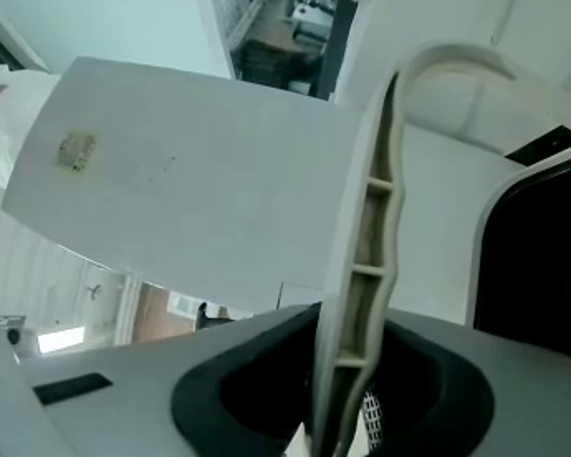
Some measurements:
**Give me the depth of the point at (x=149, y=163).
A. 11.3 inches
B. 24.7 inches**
A. 11.3 inches

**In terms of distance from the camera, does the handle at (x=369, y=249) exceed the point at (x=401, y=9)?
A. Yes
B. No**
B. No

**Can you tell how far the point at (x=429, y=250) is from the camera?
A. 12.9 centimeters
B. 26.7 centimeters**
B. 26.7 centimeters

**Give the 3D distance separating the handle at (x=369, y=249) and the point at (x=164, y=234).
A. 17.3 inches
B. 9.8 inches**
B. 9.8 inches

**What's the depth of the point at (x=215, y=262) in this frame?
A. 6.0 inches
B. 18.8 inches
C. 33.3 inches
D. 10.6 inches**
D. 10.6 inches

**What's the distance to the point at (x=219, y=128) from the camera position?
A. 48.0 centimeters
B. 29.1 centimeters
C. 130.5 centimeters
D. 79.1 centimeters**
B. 29.1 centimeters

